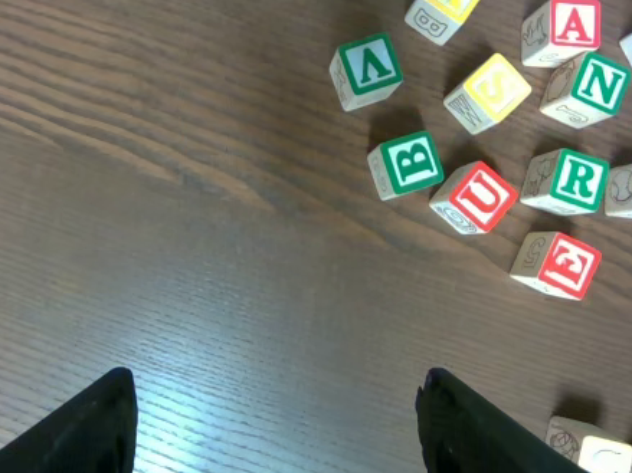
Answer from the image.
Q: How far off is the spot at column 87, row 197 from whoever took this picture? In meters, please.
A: Around 0.268 meters.
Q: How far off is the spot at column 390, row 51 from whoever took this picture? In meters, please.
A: Around 0.264 meters.
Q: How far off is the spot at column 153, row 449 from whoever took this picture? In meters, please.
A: Around 0.270 meters.
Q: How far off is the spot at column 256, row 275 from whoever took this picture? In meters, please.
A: Around 0.280 meters.
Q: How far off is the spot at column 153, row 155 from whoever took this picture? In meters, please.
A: Around 0.274 meters.
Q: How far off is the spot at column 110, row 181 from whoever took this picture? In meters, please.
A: Around 0.270 meters.
